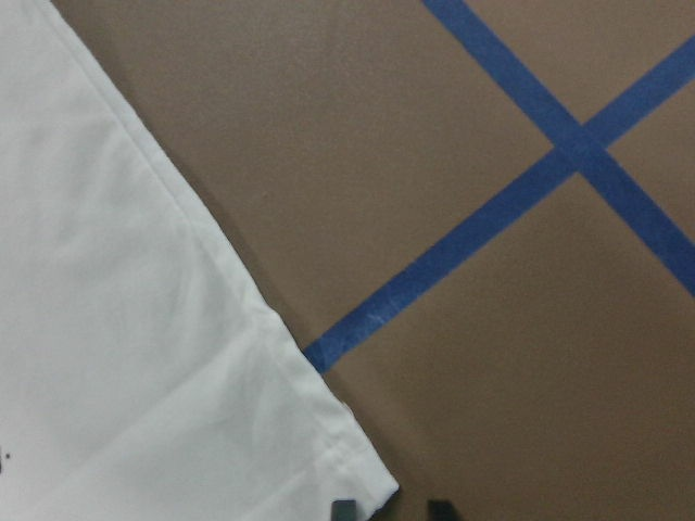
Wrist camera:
the point at 427,79 camera range: 0.167 meters
greater camera distance (the point at 464,471, the point at 73,97): the point at 73,97
the point at 209,482 depth: 0.165 meters
the point at 155,294 observed depth: 0.175 meters
distance camera to the point at 680,97: 0.151 meters
measured depth of the point at 179,215: 0.177 meters
